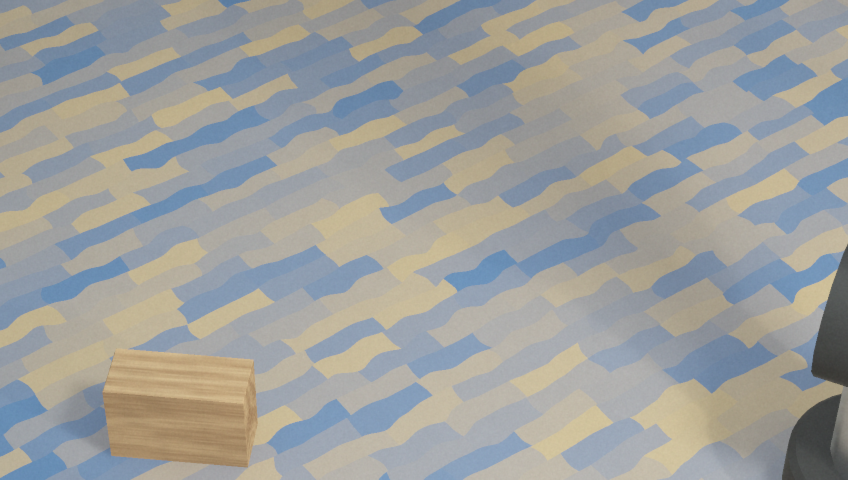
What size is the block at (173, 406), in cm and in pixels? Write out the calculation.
True size ≈ 8.8 cm
Edge pixels: (104, 401), (256, 414)
Size in the image = √((256 - 104)² + (414 - 401)²) = 153 px
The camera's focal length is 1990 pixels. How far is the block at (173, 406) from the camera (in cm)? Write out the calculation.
Distance = focal length × true size / size in the image = 1990 × 8.8 / 153 = 114.5 cm
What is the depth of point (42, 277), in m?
1.292
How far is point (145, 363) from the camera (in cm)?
115.8
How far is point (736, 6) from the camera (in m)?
1.525
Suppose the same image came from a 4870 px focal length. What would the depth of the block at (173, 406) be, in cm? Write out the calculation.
Distance = focal length × true size / size in the image = 4870 × 8.8 / 153 = 280.1 cm
